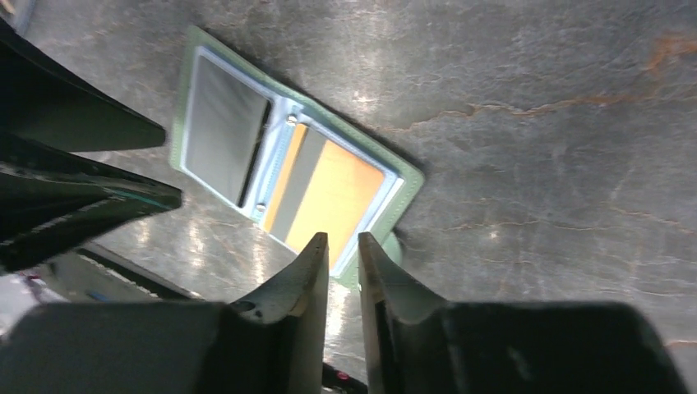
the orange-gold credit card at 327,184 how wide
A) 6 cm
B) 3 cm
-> A)
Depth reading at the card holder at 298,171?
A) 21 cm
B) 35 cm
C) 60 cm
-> A)
